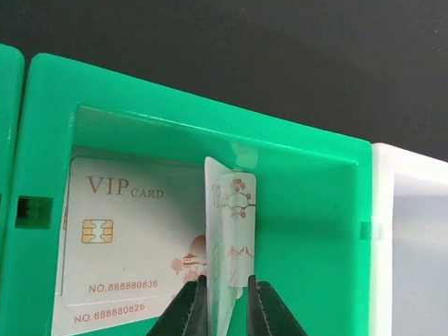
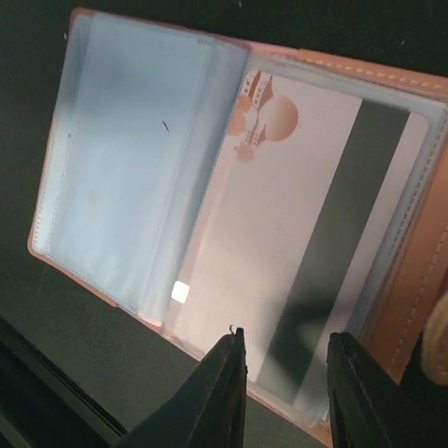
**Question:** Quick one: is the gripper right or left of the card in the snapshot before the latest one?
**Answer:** Right

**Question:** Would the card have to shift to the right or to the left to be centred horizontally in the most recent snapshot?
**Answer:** Left

